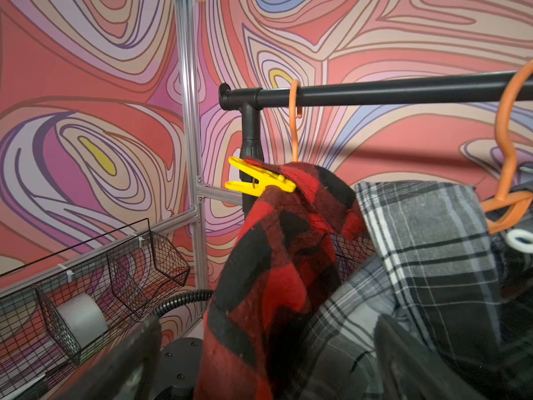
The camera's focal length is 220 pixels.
<question>The yellow clothespin: lateral and vertical shift needed to align the TCP? (in mm) Roughly is fine.</question>
<answer>In the wrist camera view, aligning the jaws with the yellow clothespin takes a move of 3mm left and 22mm up.</answer>
<question>Where's the grey plaid shirt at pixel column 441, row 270 relative to the claw, left or right?</question>
<answer>The lateral correction needed for the grey plaid shirt is to the right.</answer>
<question>fingertips to the grey plaid shirt, forward component along the gripper's axis only? (in mm) Roughly is fine.</question>
<answer>The gripper's remaining advance to be level with the grey plaid shirt is 44mm.</answer>
